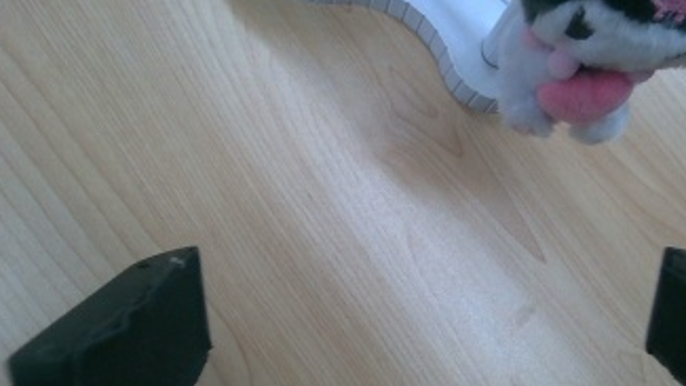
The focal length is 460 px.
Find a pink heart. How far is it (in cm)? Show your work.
Location: (583, 98)
Edges: (578, 73), (596, 119)
Span in pixels = √((596 - 578)² + (119 - 73)²) = 49 px
True span ≈ 1.6 cm
Depth = focal length · true span / span in pixels = 460 · 1.6 / 49 = 15.0 cm
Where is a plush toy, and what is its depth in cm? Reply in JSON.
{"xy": [596, 32], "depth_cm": 12.6}
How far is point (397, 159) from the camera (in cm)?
24.1
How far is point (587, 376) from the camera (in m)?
0.241
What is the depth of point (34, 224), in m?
0.211
